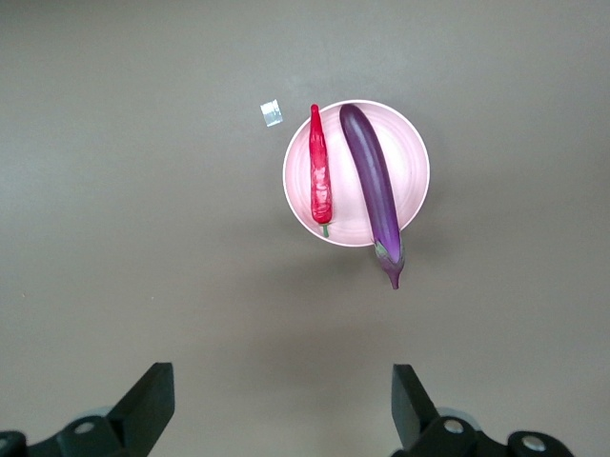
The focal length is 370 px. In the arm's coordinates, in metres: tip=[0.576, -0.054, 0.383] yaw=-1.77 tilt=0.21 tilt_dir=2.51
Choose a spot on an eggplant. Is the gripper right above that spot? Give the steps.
Eggplant: at (363, 142)
Where the gripper would land: (322, 206)
Offset right in the picture ≈ 0.053 m
Offset up in the picture ≈ 0.085 m
Picture right, in the arm's axes = (cos(yaw), sin(yaw)) = (cos(-1.77), sin(-1.77)) = (-0.198, -0.980)
Picture up, in the arm's axes = (-sin(yaw), cos(yaw)) = (0.980, -0.198)
Move = offset right * picture right + offset up * picture up = 0.053 * (-0.198, -0.980) + 0.085 * (0.980, -0.198) = (0.073, -0.069) m
Target = tip + move = (0.576, -0.054) + (0.073, -0.069) = (0.649, -0.123) m
Length of the move = sqrt(0.073^2 + (-0.069)^2) = 0.100 m
Lined up (within 0.02 m)? 0.100 >= 0.02, so no
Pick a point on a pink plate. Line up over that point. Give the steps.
Pink plate: at (401, 142)
Where the gripper would land: (322, 206)
Offset right in the picture ≈ 0.107 m
Offset up in the picture ≈ 0.083 m
Picture right, in the arm's axes = (cos(yaw), sin(yaw)) = (cos(-1.77), sin(-1.77)) = (-0.198, -0.980)
Picture up, in the arm's axes = (-sin(yaw), cos(yaw)) = (0.980, -0.198)
Move = offset right * picture right + offset up * picture up = 0.107 * (-0.198, -0.980) + 0.083 * (0.980, -0.198) = (0.060, -0.121) m
Target = tip + move = (0.576, -0.054) + (0.060, -0.121) = (0.636, -0.175) m
Length of the move = sqrt(0.060^2 + (-0.121)^2) = 0.135 m
Already lined up (within 0.02 m)? 0.135 >= 0.02, so no
